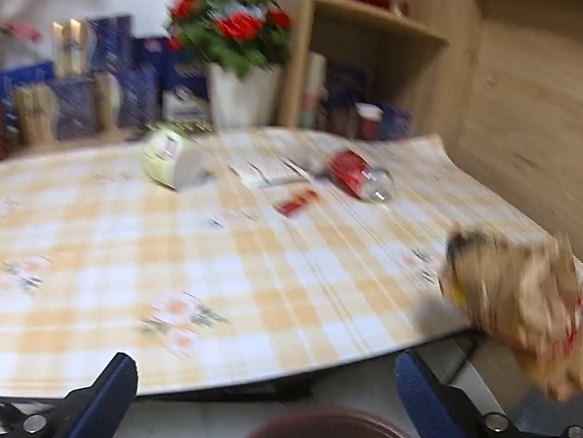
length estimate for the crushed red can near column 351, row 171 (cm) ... 11.0
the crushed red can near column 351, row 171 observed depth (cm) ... 47.0
